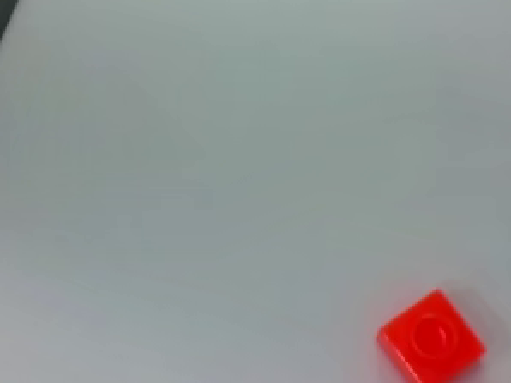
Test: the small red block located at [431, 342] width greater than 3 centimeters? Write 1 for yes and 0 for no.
0

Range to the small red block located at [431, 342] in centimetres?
approx. 20 centimeters

